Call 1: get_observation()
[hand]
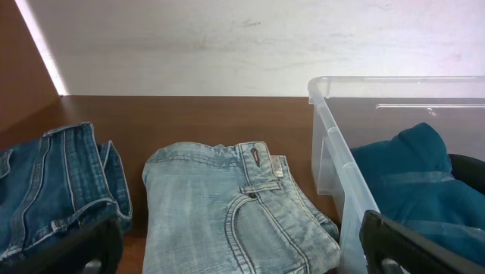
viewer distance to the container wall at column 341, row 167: 19 centimeters.
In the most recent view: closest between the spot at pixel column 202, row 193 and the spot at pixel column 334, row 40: The spot at pixel column 202, row 193.
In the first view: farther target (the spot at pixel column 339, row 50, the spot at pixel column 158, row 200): The spot at pixel column 339, row 50.
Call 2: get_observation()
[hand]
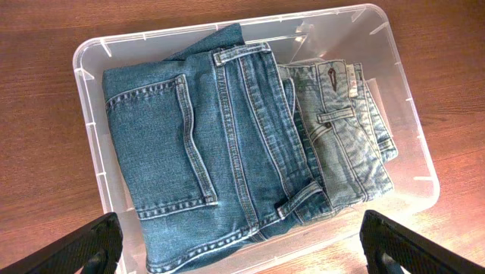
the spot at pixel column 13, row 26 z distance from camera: 37 centimeters.
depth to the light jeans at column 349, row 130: 33 centimeters.
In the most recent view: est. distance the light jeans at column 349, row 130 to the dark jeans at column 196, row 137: 20 centimeters.
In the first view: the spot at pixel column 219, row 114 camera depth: 55 centimeters.
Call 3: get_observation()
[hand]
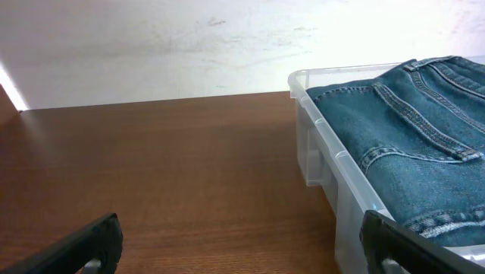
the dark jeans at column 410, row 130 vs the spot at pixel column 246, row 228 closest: The dark jeans at column 410, row 130.
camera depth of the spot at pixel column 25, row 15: 53 centimeters.
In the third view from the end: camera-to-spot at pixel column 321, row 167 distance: 32 centimeters.
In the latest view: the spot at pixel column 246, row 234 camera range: 29 centimeters.
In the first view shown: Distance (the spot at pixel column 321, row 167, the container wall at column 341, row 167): 14 centimeters.
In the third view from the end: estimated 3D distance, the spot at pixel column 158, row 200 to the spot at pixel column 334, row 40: 50 centimeters.
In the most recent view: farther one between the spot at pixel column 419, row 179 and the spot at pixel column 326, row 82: The spot at pixel column 326, row 82.
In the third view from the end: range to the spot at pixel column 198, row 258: 21 centimeters.
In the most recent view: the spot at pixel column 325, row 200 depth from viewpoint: 32 centimeters.
